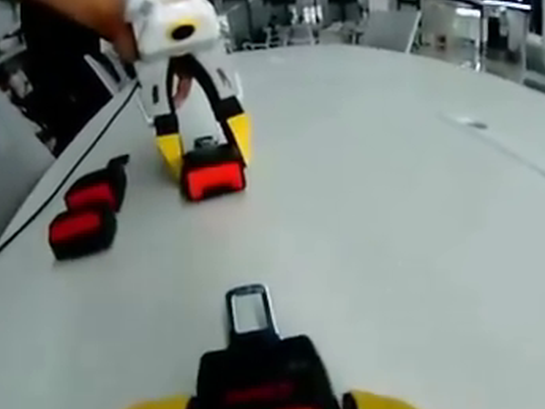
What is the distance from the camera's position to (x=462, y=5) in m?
4.537

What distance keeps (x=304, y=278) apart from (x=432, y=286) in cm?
7.2

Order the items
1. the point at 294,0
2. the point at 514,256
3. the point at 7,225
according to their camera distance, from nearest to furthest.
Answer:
1. the point at 514,256
2. the point at 7,225
3. the point at 294,0

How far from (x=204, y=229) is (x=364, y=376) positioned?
5.89 inches

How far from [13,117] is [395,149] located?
0.552m

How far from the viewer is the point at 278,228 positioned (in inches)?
8.86

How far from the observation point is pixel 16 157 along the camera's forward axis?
38.1 cm

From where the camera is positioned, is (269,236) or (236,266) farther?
(269,236)

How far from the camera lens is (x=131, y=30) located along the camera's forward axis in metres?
0.276

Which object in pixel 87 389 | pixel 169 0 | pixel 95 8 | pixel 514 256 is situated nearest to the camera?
pixel 87 389

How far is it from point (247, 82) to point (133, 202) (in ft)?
1.768

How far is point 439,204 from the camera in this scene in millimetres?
234

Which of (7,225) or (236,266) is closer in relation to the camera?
(236,266)

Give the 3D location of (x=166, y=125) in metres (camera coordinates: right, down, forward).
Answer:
(-0.095, -0.074, 0.287)

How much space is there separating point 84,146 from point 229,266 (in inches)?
17.13

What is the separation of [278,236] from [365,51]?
4.188ft

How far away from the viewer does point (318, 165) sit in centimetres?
30.5

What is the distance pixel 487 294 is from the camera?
0.504ft

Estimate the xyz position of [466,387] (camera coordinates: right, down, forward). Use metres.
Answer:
(0.086, 0.075, 0.110)

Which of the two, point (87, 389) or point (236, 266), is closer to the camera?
point (87, 389)

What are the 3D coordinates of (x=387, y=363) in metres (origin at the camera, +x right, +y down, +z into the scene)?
(0.052, 0.068, 0.128)

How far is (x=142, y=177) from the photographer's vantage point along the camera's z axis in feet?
1.081

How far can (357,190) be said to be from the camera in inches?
10.21
